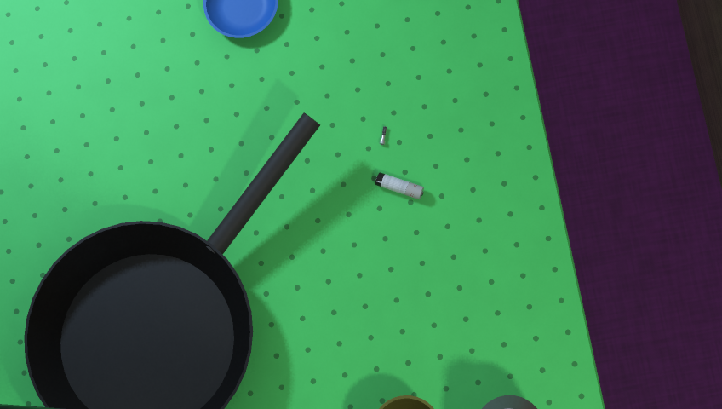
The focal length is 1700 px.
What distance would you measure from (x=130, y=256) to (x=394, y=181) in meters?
0.292

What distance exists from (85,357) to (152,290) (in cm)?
9.9

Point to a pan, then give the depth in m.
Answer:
[150, 311], 1.795 m

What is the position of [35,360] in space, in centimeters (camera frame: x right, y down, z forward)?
(-33.8, 16.2, 176.1)

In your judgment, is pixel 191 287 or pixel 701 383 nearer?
pixel 191 287

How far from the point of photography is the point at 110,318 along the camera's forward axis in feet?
5.897

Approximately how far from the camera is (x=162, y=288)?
179.9 cm

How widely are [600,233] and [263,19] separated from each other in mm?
771

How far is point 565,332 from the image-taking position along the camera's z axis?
5.732 feet

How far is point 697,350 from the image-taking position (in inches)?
93.68

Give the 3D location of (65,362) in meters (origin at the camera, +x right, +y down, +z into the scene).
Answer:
(-0.312, 0.167, 1.791)

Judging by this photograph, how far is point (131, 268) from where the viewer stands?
1.808 m

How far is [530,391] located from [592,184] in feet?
2.506

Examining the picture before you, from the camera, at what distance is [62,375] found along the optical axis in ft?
5.854

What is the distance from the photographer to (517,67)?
1.819 meters

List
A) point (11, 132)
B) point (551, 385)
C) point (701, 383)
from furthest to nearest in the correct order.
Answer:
point (701, 383), point (11, 132), point (551, 385)

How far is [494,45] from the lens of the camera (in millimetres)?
1827
